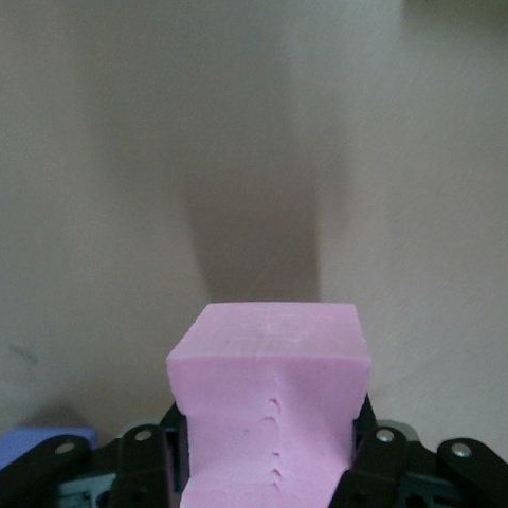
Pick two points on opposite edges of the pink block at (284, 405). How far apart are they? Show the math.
Real size ≈ 5.5 cm
Edge pixels: (178, 405), (361, 405)
Size in pixels = 361 − 178 = 183 px
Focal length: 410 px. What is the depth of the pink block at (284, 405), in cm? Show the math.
Depth = focal length × real size ÷ size in pixels = 410 × 5.5 ÷ 183 = 12.3 cm
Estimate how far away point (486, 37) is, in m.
0.218
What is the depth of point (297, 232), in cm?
24.3
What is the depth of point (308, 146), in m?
0.232
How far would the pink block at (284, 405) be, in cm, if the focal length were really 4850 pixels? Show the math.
Depth = focal length × real size ÷ size in pixels = 4850 × 5.5 ÷ 183 = 145.8 cm
